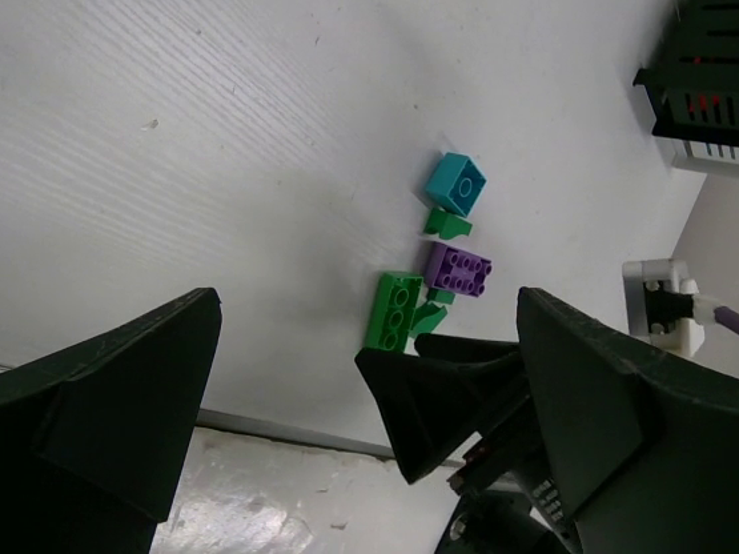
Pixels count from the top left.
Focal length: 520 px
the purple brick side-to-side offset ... right 5.8 centimetres
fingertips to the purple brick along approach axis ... 14.0 centimetres
